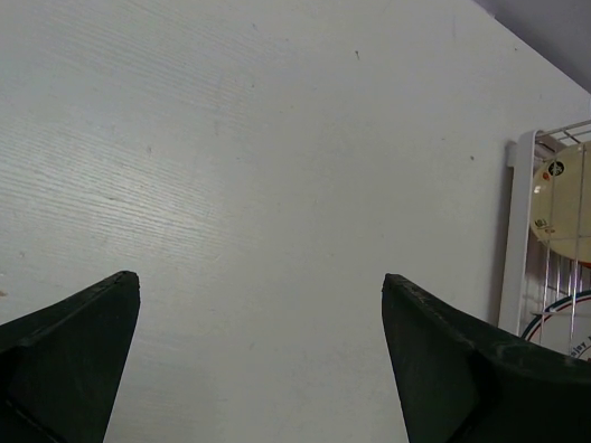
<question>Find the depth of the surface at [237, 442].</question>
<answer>It's roughly 366 millimetres from the lens.</answer>
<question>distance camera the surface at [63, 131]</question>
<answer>The camera is 323 millimetres from the surface at [63, 131].</answer>
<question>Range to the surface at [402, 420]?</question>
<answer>The depth is 461 millimetres.</answer>
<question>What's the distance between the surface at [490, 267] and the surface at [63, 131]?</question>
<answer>Roughly 501 millimetres.</answer>
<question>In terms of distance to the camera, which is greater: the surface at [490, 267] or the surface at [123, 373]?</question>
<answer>The more distant is the surface at [490, 267].</answer>
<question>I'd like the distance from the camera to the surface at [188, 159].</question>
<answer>Maybe 372 millimetres.</answer>
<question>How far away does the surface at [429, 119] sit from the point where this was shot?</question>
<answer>About 535 millimetres.</answer>
